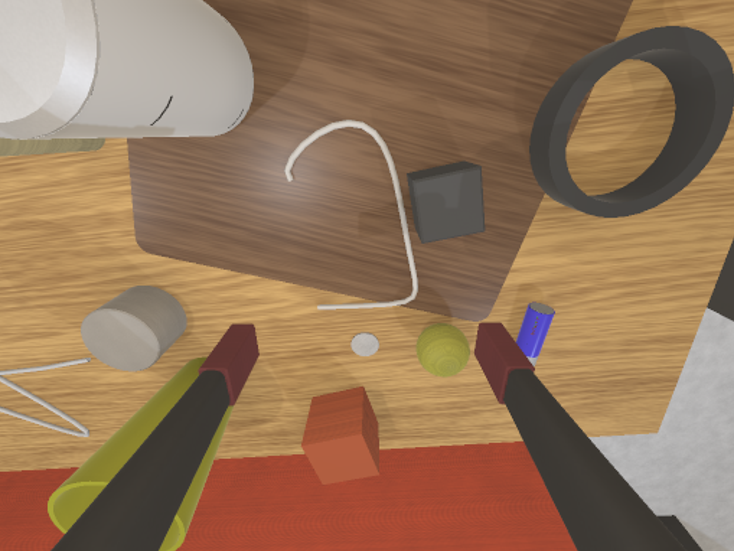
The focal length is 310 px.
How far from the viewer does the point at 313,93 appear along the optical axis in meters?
0.186

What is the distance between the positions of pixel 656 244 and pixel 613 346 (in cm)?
8.9

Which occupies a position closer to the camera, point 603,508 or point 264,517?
point 603,508

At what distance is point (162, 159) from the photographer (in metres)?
0.204

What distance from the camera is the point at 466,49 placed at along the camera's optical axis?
0.578 feet

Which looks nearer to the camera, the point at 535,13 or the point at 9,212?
the point at 535,13

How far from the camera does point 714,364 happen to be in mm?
1234

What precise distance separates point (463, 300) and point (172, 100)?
0.212 metres

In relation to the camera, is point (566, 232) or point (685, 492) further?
point (685, 492)

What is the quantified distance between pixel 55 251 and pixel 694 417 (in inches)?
82.59

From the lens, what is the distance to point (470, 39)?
17.4 centimetres

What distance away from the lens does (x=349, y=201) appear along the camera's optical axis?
0.212 meters

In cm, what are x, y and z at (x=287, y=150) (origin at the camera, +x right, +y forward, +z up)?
(-5.1, 20.0, 8.0)

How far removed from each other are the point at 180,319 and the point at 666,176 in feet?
1.124

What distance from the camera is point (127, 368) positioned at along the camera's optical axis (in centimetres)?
22.9

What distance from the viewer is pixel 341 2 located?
0.169m

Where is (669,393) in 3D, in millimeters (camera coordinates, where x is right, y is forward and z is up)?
(270, 277, -105)
